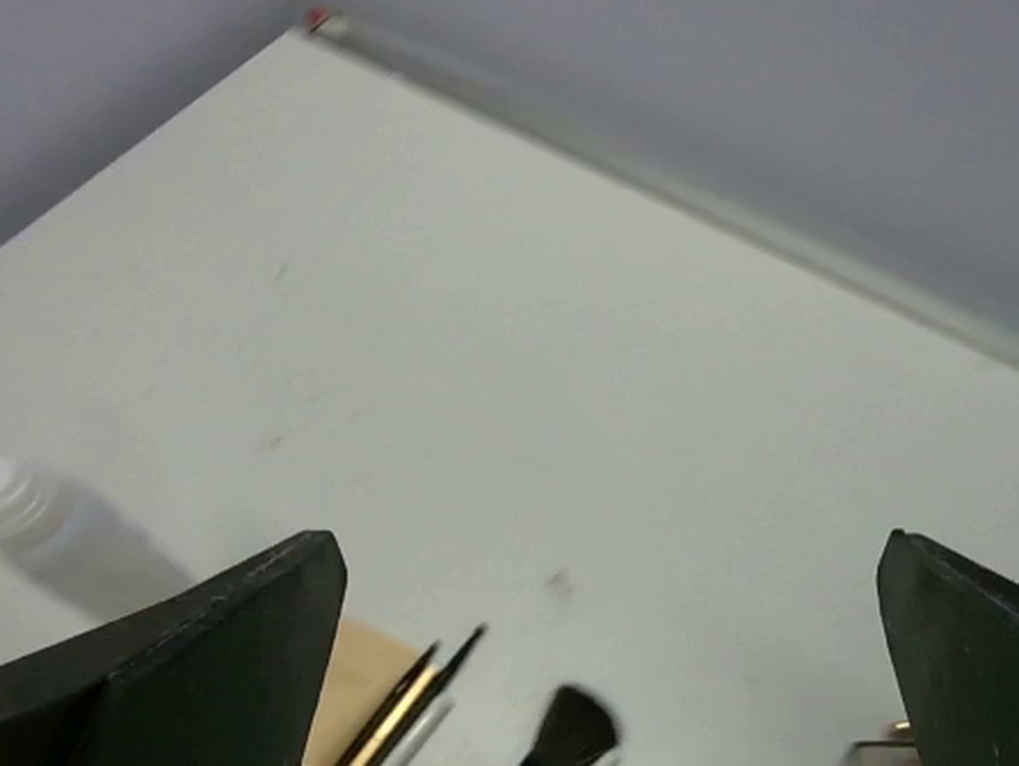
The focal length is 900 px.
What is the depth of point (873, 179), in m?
0.524
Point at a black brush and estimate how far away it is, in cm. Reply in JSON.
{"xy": [579, 730], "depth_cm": 42.9}
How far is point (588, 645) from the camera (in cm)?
45.6
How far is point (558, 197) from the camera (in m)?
0.636
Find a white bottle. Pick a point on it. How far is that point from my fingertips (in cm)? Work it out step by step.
Where the fingertips would meet: at (604, 550), depth ≈ 14.9 cm
White bottle: at (46, 520), depth ≈ 36.8 cm
Ahead = object depth - fingertip depth = 36.8 - 14.9 = 21.9 cm
Right of the fingertips ≈ -23.0 cm
Down from the fingertips ≈ 1.9 cm
Total distance = sqrt(ahead^2 + right^2 + down^2) = sqrt(21.9^2 + (-23.0)^2 + 1.9^2) = 31.8 cm
